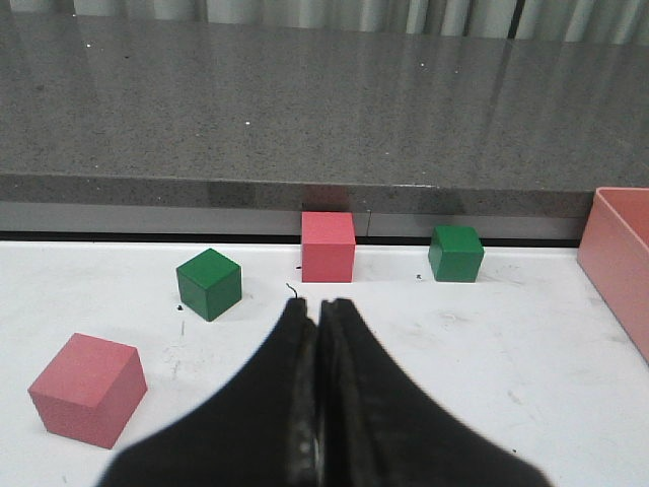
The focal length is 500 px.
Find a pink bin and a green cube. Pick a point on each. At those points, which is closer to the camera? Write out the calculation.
Pink bin: at (614, 249), depth ≈ 56.1 cm
Green cube: at (208, 278), depth ≈ 50.9 cm
Depths: 50.9 < 56.1
Closer: green cube
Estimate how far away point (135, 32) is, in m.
0.99
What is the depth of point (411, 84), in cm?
86.0
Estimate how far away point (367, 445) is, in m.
0.07
